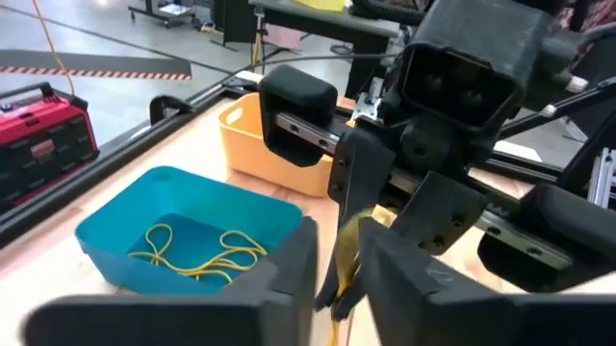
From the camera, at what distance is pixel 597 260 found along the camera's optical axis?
5.26 inches

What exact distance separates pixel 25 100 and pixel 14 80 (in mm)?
1324

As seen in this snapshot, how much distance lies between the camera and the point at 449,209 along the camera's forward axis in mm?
141

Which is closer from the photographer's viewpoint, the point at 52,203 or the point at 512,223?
the point at 512,223

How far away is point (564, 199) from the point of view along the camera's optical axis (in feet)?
0.441

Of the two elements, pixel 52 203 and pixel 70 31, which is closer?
pixel 52 203

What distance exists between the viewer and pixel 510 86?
0.119m

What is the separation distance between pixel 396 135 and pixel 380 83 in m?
0.687

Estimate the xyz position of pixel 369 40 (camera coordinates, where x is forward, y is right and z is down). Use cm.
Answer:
(92.1, 17.3, -40.1)

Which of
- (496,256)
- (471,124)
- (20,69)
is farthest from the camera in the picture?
(20,69)

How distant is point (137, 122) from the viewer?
2.073 metres

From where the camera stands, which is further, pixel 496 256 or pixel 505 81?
pixel 496 256

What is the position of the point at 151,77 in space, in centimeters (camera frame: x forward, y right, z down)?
(265.6, -136.6, -84.7)

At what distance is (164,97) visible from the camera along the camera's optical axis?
559mm

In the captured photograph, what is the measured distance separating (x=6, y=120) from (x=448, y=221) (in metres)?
1.687

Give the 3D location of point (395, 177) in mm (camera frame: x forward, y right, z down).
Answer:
(160, 43, 1)

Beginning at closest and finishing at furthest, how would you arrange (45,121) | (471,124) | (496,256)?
(471,124)
(496,256)
(45,121)

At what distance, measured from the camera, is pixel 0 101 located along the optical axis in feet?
4.314

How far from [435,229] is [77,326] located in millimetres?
140

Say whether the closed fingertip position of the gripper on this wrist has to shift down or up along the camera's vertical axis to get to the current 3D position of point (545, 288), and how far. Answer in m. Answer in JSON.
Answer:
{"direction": "down", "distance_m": 0.039}

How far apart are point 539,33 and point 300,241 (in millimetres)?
120

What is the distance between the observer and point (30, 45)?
8.997 feet

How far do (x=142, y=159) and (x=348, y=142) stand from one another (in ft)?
1.366

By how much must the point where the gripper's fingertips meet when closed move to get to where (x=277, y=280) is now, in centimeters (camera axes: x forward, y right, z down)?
(-4.7, -1.7, 0.2)

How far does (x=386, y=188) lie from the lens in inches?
6.51

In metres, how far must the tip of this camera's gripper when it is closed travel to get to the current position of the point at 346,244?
0.030

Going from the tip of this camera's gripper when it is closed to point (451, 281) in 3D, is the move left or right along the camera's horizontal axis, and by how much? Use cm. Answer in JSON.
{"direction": "right", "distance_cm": 1.9}
